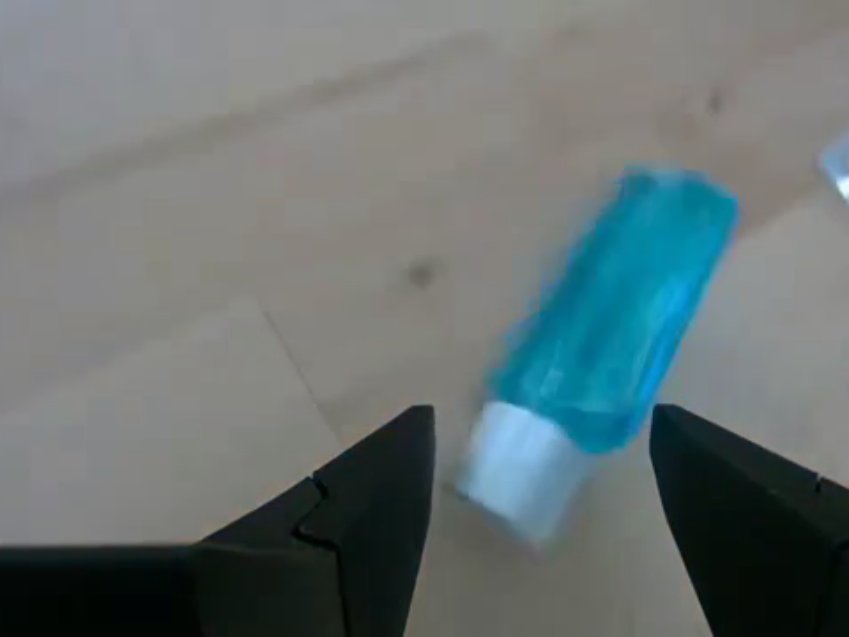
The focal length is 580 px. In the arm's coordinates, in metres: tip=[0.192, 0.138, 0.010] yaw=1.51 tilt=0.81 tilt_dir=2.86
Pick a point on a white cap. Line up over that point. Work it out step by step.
White cap: pixel (510, 475)
Going straight down, the gripper lands at: (532, 430)
Offset right in the image ≈ -0.004 m
Offset up in the image ≈ -0.008 m
Image right, in the arm's axes = (cos(yaw), sin(yaw)) = (cos(1.51), sin(1.51)) = (0.061, 0.998)
Image up, in the arm's axes = (-sin(yaw), cos(yaw)) = (-0.998, 0.061)
Move = offset right × image right + offset up × image up = -0.004 × (0.061, 0.998) + (-0.008) × (-0.998, 0.061) = (0.008, -0.004) m
Goal = tip + move = (0.192, 0.138) + (0.008, -0.004) = (0.200, 0.134) m
Distance to move = √(0.008² + (-0.004)²) = 0.009 m
Lined up to begin with (within 0.02 m)? 0.009 < 0.02, so yes
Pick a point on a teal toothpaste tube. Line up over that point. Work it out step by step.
Teal toothpaste tube: pixel (614, 310)
Going straight down, the gripper lands at: (532, 430)
Offset right in the image ≈ 0.018 m
Offset up in the image ≈ 0.025 m
Image right, in the arm's axes = (cos(yaw), sin(yaw)) = (cos(1.51), sin(1.51)) = (0.061, 0.998)
Image up, in the arm's axes = (-sin(yaw), cos(yaw)) = (-0.998, 0.061)
Move = offset right × image right + offset up × image up = 0.018 × (0.061, 0.998) + 0.025 × (-0.998, 0.061) = (-0.024, 0.019) m
Goal = tip + move = (0.192, 0.138) + (-0.024, 0.019) = (0.168, 0.157) m
Distance to move = √((-0.024)² + 0.019²) = 0.031 m
Lined up to begin with (within 0.02 m)? 0.031 ≥ 0.02, so no
